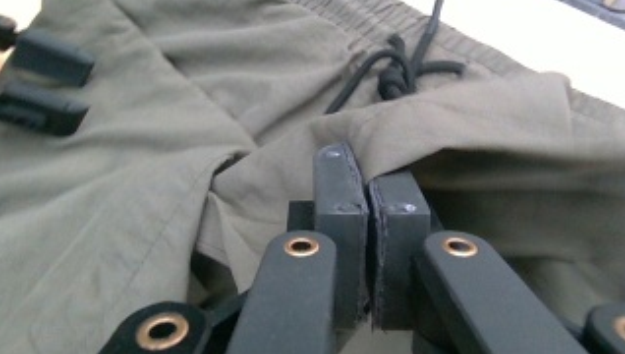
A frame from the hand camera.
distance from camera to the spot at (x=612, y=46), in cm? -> ~27.6 cm
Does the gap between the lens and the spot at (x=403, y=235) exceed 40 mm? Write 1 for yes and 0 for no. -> 1
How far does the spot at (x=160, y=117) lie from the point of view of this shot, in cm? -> ~23.9 cm
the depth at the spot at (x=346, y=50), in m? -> ~0.263 m
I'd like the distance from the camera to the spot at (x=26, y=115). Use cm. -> ~21.7 cm
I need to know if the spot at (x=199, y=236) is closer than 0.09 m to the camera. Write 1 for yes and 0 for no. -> 0
